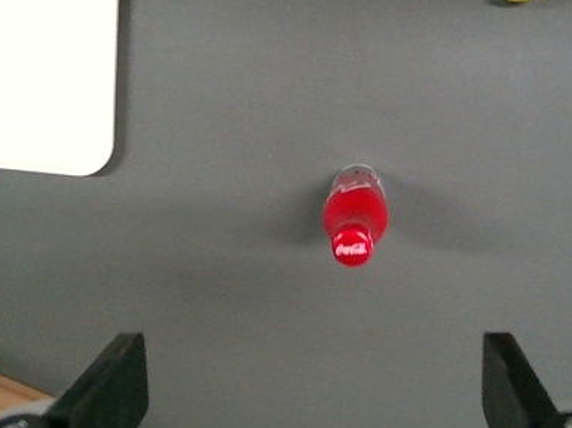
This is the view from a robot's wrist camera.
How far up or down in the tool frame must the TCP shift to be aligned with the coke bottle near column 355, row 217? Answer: 1.1 inches down
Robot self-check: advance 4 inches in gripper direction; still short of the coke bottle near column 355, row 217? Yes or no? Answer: yes
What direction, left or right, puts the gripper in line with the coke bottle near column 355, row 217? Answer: right
